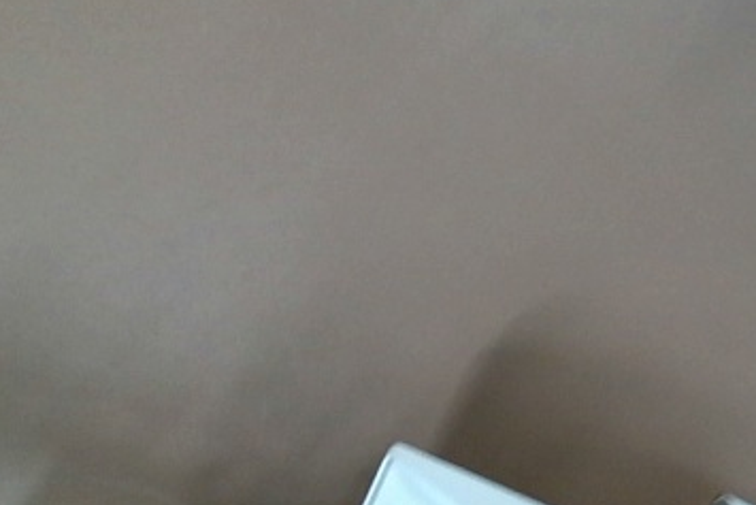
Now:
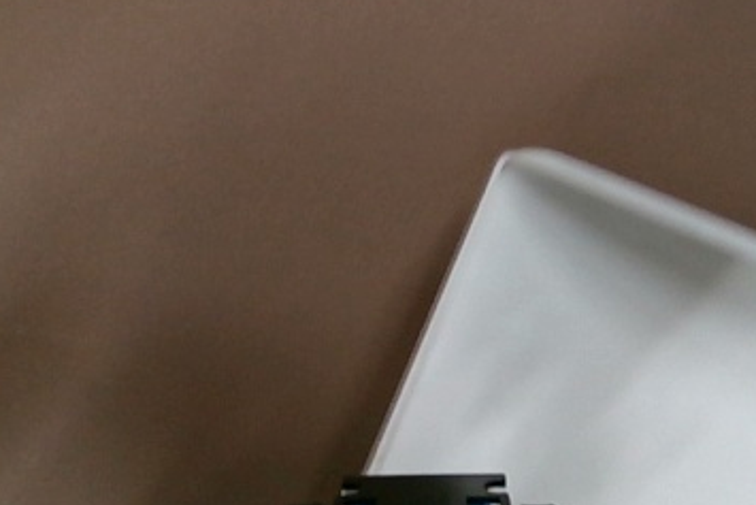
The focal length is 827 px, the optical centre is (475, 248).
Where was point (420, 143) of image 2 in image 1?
[374, 389]
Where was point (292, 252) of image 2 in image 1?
[290, 452]
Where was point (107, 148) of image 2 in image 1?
[177, 383]
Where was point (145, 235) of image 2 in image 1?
[199, 436]
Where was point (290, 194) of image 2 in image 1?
[290, 417]
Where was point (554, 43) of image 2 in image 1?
[464, 329]
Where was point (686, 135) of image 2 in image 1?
[556, 391]
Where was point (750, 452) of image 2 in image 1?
out of view
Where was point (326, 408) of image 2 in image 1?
out of view
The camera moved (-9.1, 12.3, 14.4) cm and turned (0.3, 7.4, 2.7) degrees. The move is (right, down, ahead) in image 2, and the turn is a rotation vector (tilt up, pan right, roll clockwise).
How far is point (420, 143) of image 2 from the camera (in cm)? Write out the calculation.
Same point in image 1: (374, 389)
Lens distortion: small
With the camera's turn undone = (374, 389) rotated by (-0.3, -7.4, -2.7) degrees = (270, 404)
Disparity in y = 404 − 143 = 261 px
Pixels from centre = 404 − 248 = 156 px
Depth = (focal length × move down − pixels from centre × move ahead) ÷ disparity = (827 × 12.3 − 156 × 14.4) ÷ 261 = (10172.1 − 2246.4) ÷ 261 = 7925.7 ÷ 261 = 30.4 cm
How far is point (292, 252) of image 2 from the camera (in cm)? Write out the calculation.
Same point in image 1: (290, 452)
Lens distortion: small
With the camera's turn undone = (290, 452) rotated by (-0.3, -7.4, -2.7) degrees = (184, 476)
Disparity in y = 476 − 252 = 224 px
Pixels from centre = 476 − 248 = 228 px
Depth = (focal length × move down − pixels from centre × move ahead) ÷ disparity = (827 × 12.3 − 228 × 14.4) ÷ 224 = (10172.1 − 3283.2) ÷ 224 = 6888.9 ÷ 224 = 30.8 cm
